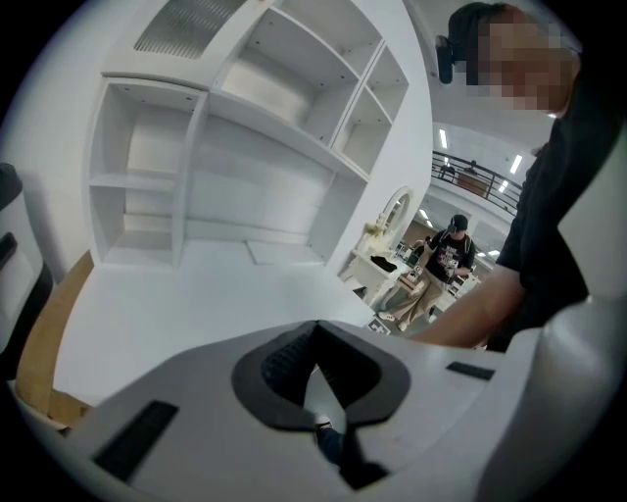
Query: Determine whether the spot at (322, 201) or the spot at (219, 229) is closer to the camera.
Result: spot at (219, 229)
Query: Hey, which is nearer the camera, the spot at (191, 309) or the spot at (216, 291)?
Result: spot at (191, 309)
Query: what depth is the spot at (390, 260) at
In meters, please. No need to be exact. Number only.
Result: 1.66
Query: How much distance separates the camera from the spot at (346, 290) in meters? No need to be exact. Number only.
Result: 0.70
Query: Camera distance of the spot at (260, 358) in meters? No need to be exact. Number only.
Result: 0.06
